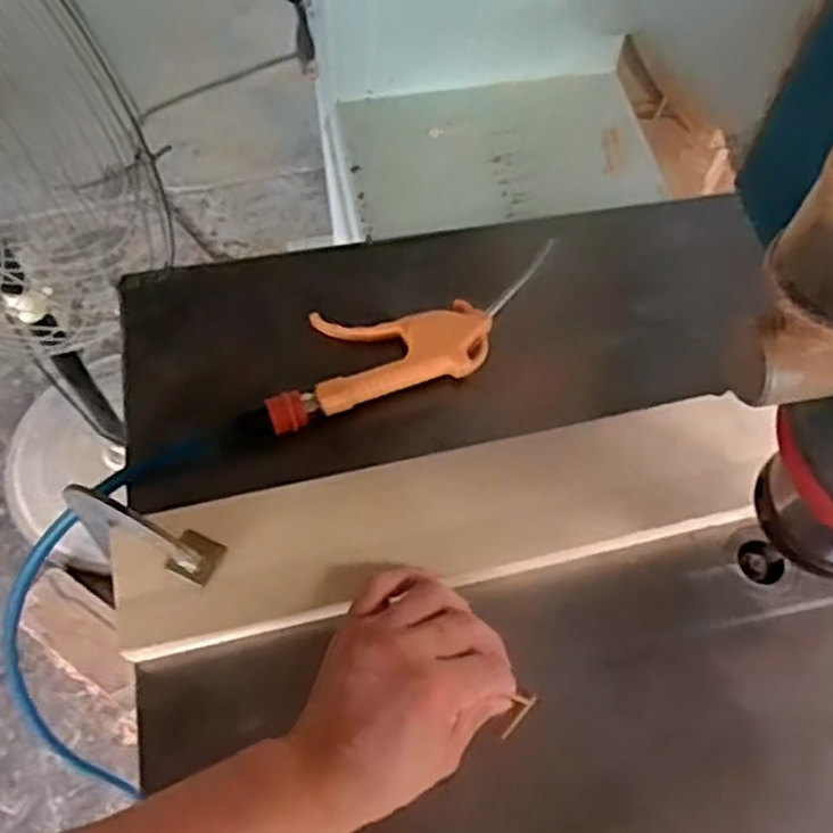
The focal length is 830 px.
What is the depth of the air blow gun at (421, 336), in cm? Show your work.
Opposite edges: (274, 434), (554, 242)
Real size ≈ 24.1 cm
Size in pixels = √((554 − 274)² + (434 − 242)²) = 340 px
Depth = focal length × real size / size in pixels = 830 × 24.1 / 340 = 58.8 cm
